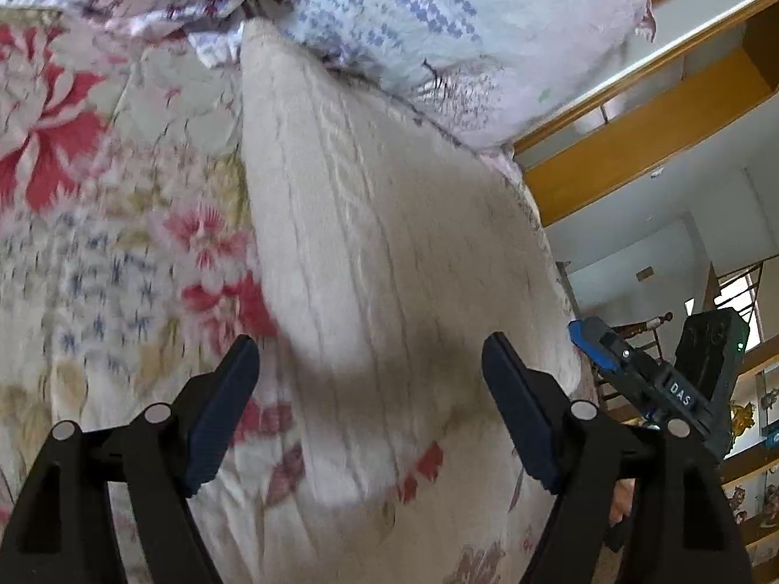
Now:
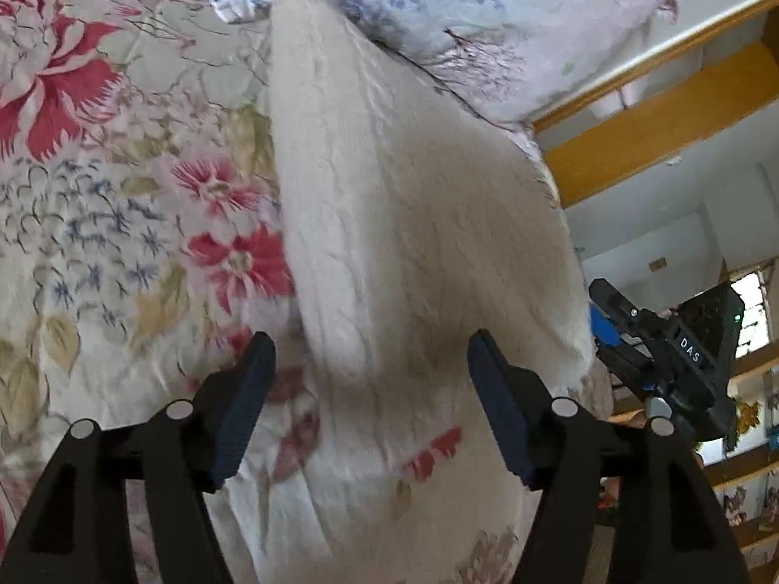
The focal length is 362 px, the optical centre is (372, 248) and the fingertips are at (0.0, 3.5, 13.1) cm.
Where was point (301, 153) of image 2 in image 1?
[273, 198]
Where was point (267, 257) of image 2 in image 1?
[253, 303]
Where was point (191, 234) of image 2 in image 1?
[183, 284]
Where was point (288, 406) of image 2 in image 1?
[279, 439]
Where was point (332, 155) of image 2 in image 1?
[301, 200]
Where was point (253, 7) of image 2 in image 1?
[235, 51]
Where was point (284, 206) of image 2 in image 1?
[260, 248]
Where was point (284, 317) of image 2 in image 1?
[271, 356]
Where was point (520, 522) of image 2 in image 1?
[507, 538]
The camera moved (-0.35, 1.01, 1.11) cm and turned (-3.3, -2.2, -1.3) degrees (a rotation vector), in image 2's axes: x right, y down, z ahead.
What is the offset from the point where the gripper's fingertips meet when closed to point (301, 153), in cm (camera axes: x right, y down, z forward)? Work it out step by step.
In image 1: (273, 198)
Lens distortion: too large to triangulate
Estimated depth ≈ 13.5 cm
Right of the camera ≈ -2.8 cm
Down from the camera ≈ -3.7 cm
From the fingertips = (right, down, depth) − fingertips = (-2.8, -3.7, 13.5) − (0.0, 3.5, 13.1) = (-2.8, -7.2, 0.4) cm
Between the fingers? no
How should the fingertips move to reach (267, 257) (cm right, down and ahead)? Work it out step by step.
In image 1: (253, 303)
Lens distortion: too large to triangulate
Estimated depth ≈ 13.9 cm
Right of the camera ≈ -4.2 cm
Down from the camera ≈ 0.4 cm
From the fingertips = (right, down, depth) − fingertips = (-4.2, 0.4, 13.9) − (0.0, 3.5, 13.1) = (-4.2, -3.1, 0.8) cm
Between the fingers? no
